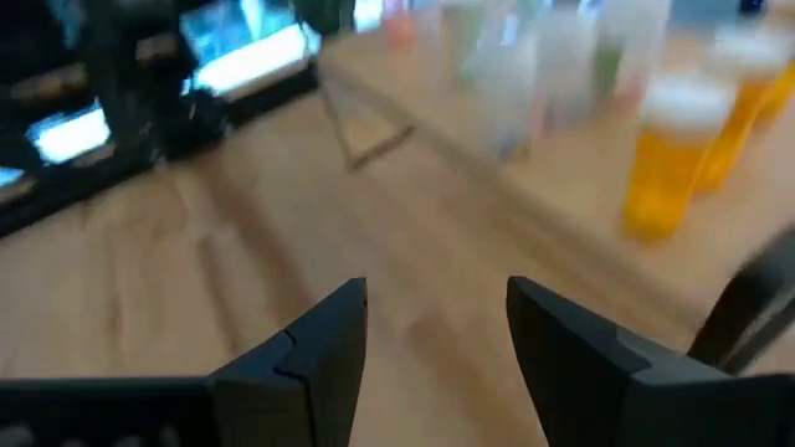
(1) Relative to the hand, does the white cap at column 688, row 103 fall on the left or right?
Solution: right
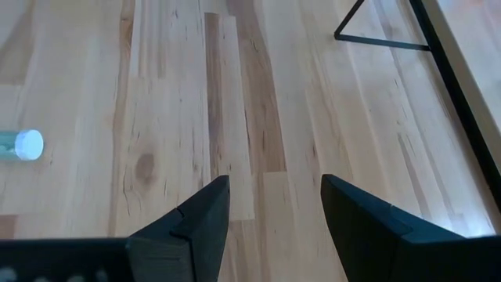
(2) Relative to the hand, does the white cap at column 28, row 138 fall on the left or right?
Solution: left
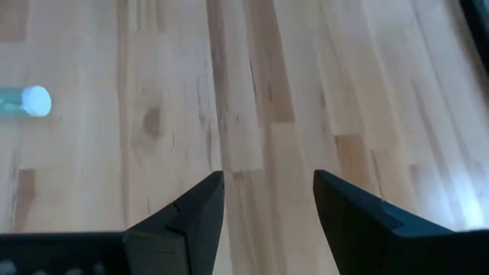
(3) Relative to the hand, does the white cap at column 36, row 98 fall on the left or right?
Solution: left
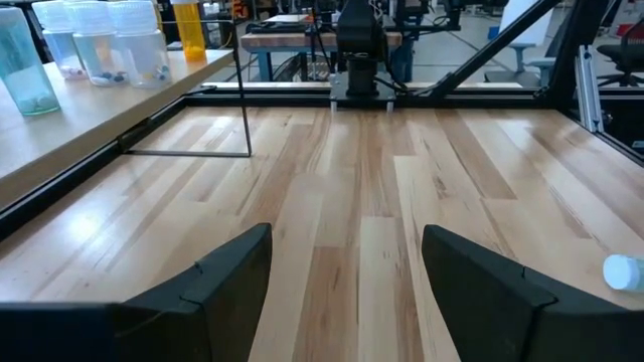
(4) Relative to the hand, does the white ribbed cap at column 88, row 24 fall on the left or right?
Solution: left
